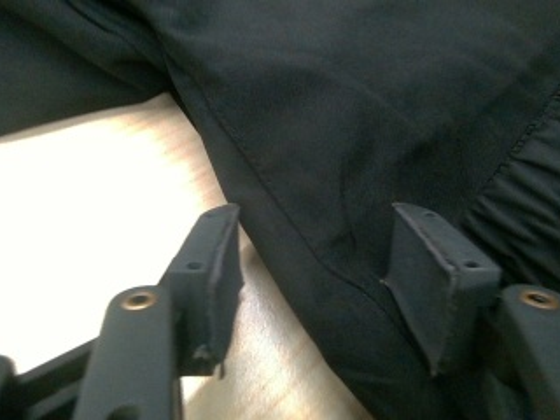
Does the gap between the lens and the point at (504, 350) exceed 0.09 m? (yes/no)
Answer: no
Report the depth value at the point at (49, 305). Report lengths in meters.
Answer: Close to 0.115 m.
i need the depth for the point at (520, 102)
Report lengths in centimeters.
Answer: The point at (520, 102) sits about 16.0 cm away.
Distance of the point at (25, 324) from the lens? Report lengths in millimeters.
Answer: I'd say 111 mm.
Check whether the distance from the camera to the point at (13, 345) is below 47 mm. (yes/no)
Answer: no
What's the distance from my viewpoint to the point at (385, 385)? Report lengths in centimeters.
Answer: Somewhere near 8.5 cm.
